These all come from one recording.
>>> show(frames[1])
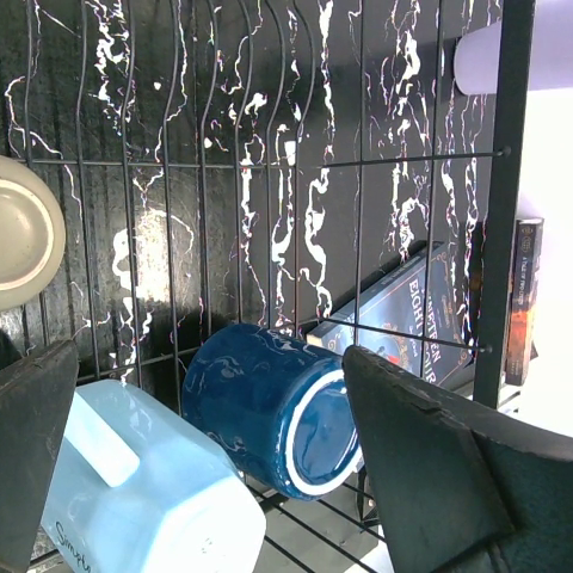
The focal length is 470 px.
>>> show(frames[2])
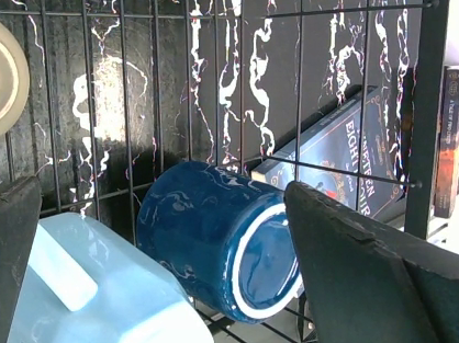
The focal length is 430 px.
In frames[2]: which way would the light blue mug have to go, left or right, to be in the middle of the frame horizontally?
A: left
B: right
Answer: B
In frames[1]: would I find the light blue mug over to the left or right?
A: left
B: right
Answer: A
